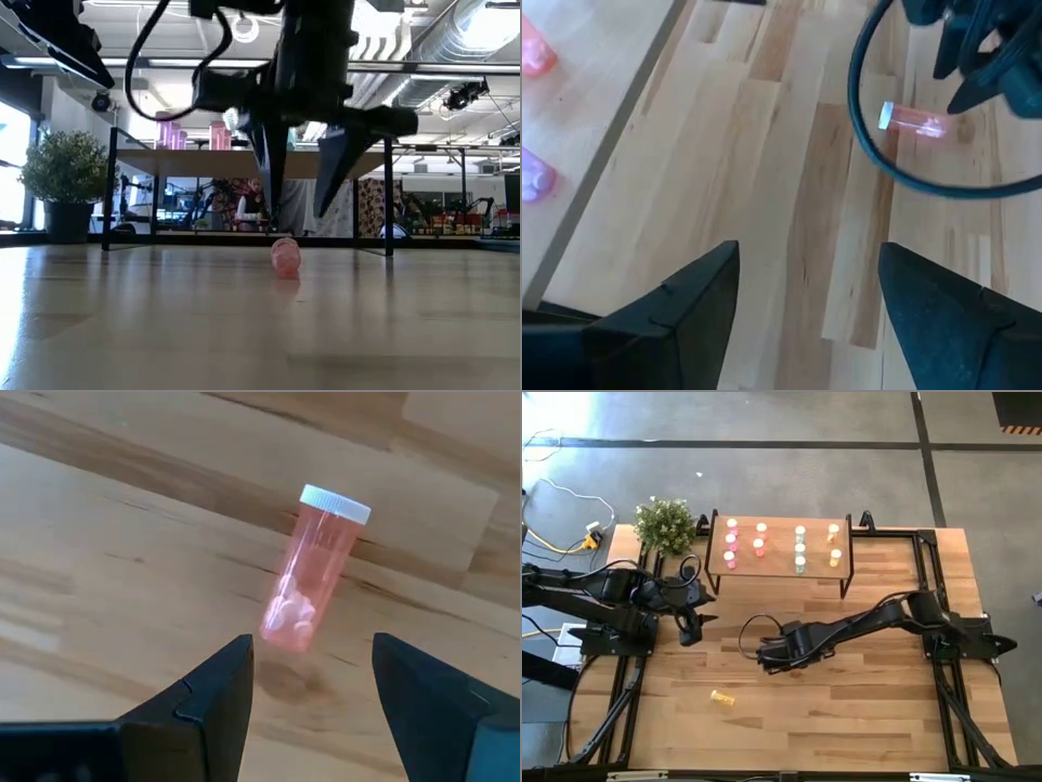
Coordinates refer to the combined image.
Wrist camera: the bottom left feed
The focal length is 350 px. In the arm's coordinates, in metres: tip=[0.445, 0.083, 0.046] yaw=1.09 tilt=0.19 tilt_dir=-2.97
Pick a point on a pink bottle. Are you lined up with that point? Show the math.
Pink bottle: pixel (310, 570)
Spot straight below the gripper: (321, 611)
Error right in the image ≈ -0.006 m
Error up in the image ≈ 0.017 m
Image right, in the arm's axes = (cos(yaw), sin(yaw)) = (cos(1.09), sin(1.09)) = (0.462, 0.887)
Image up, in the arm's axes = (-sin(yaw), cos(yaw)) = (-0.887, 0.462)
Move = error right × image right + error up × image up = -0.006 × (0.462, 0.887) + 0.017 × (-0.887, 0.462) = (-0.018, 0.003) m
New position = tip + move = (0.445, 0.083) + (-0.018, 0.003) = (0.427, 0.086) m
Length of the move = √((-0.018)² + 0.003²) = 0.018 m
Lined up (within 0.02 m)? 0.018 < 0.02, so yes
